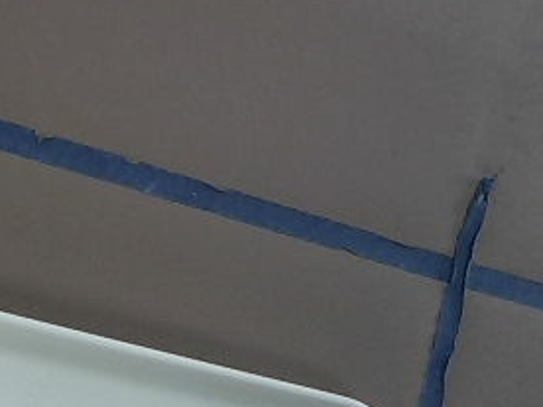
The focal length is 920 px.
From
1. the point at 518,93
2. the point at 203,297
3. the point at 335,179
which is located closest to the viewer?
the point at 203,297

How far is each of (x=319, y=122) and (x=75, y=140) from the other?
0.09m

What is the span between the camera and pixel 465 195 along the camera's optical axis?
0.36m

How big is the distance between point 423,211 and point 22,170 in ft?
0.49

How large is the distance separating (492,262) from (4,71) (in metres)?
0.20

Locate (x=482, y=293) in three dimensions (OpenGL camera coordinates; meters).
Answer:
(0.080, -0.035, -0.361)

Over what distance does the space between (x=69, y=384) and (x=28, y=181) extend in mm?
68

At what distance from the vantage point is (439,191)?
1.166 feet

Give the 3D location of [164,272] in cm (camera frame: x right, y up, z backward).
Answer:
(-3.7, -2.4, -31.4)

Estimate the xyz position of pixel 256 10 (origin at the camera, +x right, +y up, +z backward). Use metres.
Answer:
(-0.005, 0.070, -0.330)

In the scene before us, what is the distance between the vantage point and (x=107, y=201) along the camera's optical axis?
30.7cm

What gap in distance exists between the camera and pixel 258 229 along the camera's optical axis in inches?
12.90

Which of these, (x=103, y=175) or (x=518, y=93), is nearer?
(x=103, y=175)

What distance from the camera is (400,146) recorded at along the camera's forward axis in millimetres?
350

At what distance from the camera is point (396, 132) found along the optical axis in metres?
0.35

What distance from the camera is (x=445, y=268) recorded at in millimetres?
355

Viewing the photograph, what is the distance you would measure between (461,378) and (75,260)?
154 mm

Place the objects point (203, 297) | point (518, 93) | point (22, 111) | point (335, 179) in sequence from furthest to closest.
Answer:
point (518, 93) > point (335, 179) > point (203, 297) > point (22, 111)

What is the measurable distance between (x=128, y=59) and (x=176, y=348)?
101 millimetres

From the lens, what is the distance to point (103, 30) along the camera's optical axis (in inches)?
12.15

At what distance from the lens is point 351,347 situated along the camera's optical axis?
33.9 cm

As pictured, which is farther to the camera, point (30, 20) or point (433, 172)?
point (433, 172)
